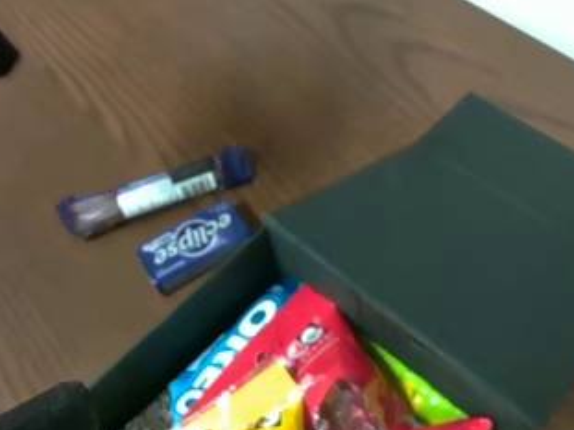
The z-distance from the camera to the spot at pixel (562, 113) is five hundred millimetres.
Going straight from the spot at pixel (562, 113) to the spot at pixel (495, 238) covers one hundred sixty-two millimetres.
The range from the camera to the spot at pixel (366, 196) is four hundred twenty-six millimetres.
The depth of the spot at pixel (191, 30) exceeds that of the spot at pixel (202, 170) by one hundred thirty-six millimetres.
From the viewpoint of this photo, the spot at pixel (406, 179) is four hundred fifty-seven millimetres away.
From the lens, the spot at pixel (495, 238) is about four hundred twenty millimetres away.
The spot at pixel (181, 183) has a depth from the camera of four hundred seventy-eight millimetres.
